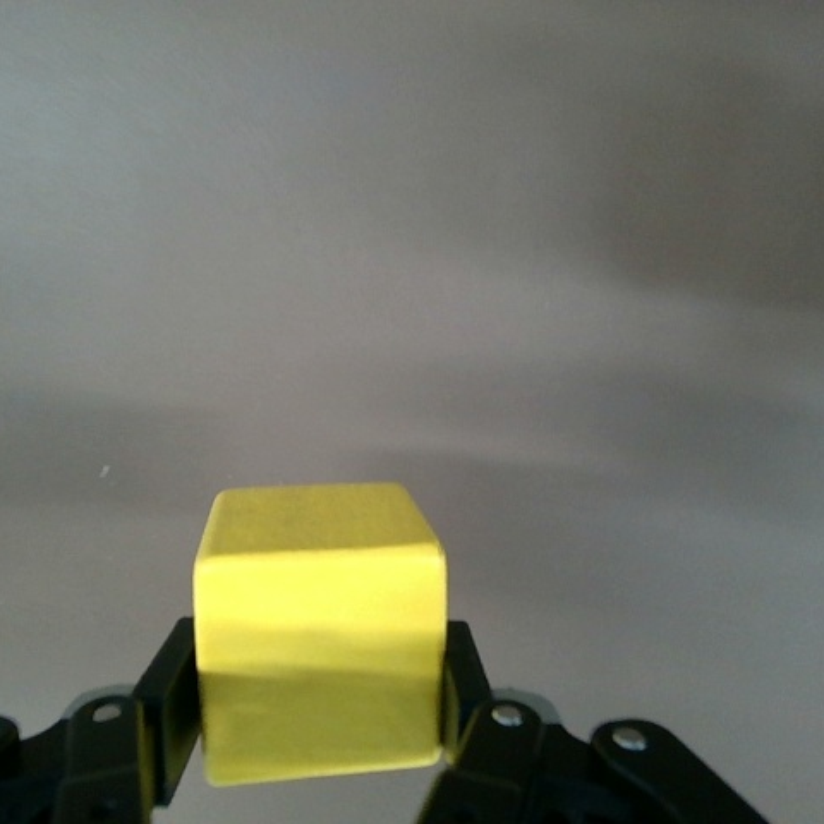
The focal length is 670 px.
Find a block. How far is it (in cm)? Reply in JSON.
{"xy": [321, 627], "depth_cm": 13.3}
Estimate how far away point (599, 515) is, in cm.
33.6
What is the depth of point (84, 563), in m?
0.324
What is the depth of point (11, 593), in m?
0.325
